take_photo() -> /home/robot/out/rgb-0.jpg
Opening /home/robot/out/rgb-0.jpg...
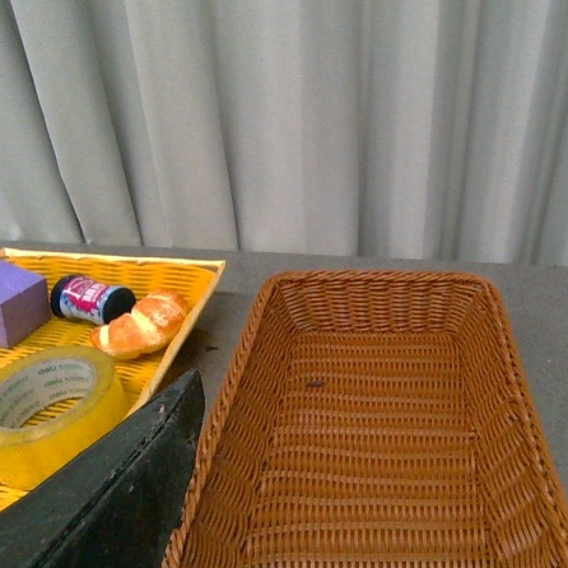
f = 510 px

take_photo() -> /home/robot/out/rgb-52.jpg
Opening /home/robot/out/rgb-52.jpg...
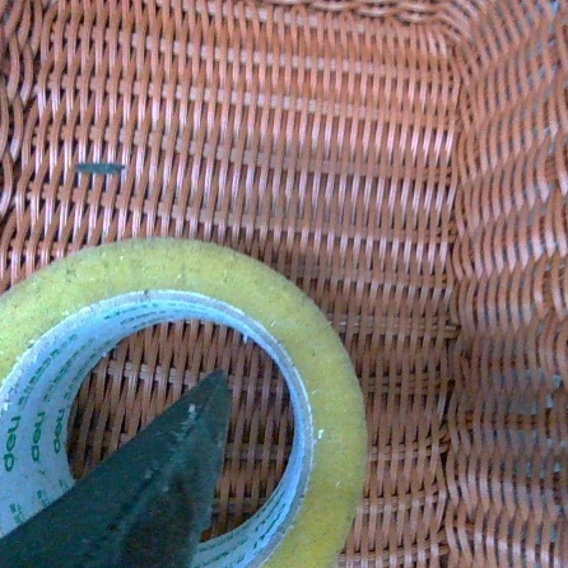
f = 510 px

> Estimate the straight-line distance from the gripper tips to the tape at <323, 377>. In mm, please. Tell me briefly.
Close to 38 mm.
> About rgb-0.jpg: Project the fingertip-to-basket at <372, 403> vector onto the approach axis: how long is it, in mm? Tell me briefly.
About 262 mm, forward only.
